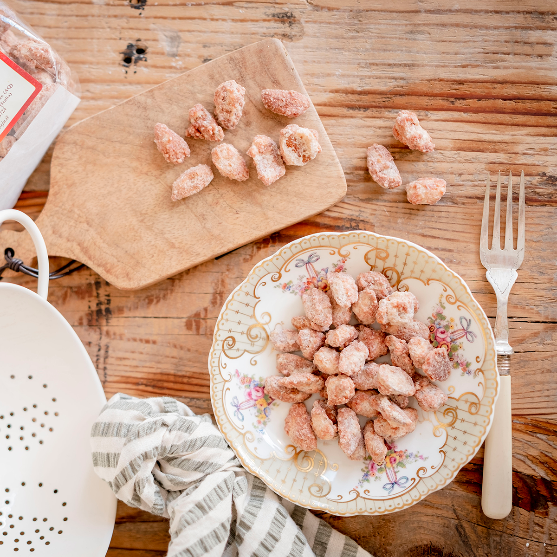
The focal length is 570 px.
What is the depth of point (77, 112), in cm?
37.3
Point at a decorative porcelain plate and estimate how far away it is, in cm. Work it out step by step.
Position in the image: (329, 463)
Edges: (215, 329), (489, 425)
Apparent size = √((489 − 215)² + (425 − 329)²) = 290 px
True size ≈ 17.0 cm
Distance from the camera = focal length × true size / apparent size = 570 × 17.0 / 290 = 33.4 cm
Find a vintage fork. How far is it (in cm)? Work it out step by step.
Position in the image: (501, 288)
Edges: (499, 174), (499, 517)
Apparent size = 517 − 174 = 343 px
True size ≈ 19.8 cm
Distance from the camera = focal length × true size / apparent size = 570 × 19.8 / 343 = 32.9 cm
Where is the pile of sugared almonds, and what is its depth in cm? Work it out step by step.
Position in the image: (356, 365)
Edges: (340, 446), (376, 272)
Apparent size = √((376 − 340)² + (446 − 272)²) = 178 px
True size ≈ 10.3 cm
Distance from the camera = focal length × true size / apparent size = 570 × 10.3 / 178 = 33.0 cm
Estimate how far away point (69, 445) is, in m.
0.345
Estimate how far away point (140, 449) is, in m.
0.324
